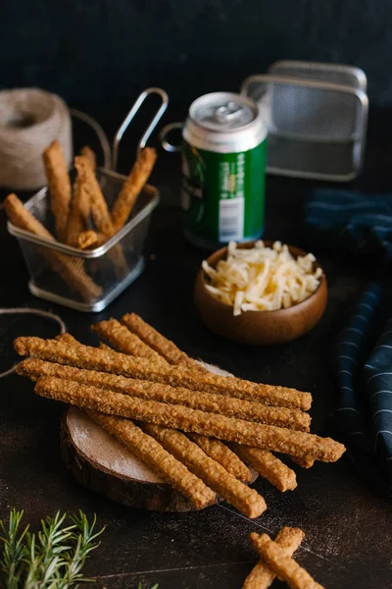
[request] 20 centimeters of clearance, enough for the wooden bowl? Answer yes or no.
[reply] yes
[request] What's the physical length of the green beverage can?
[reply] Roughly 11.4 centimeters.
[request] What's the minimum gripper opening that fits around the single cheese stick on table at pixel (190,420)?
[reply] 1.1 centimeters wide.
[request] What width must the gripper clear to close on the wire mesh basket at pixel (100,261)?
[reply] Best guess: 9.8 centimeters.
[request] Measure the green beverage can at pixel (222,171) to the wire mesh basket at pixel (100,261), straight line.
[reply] About 11.3 centimeters apart.
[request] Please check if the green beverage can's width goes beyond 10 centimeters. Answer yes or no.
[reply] no
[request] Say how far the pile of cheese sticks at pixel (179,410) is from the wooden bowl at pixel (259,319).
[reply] roughly 11.3 centimeters
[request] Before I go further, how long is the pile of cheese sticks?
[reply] It's about 21.0 centimeters long.
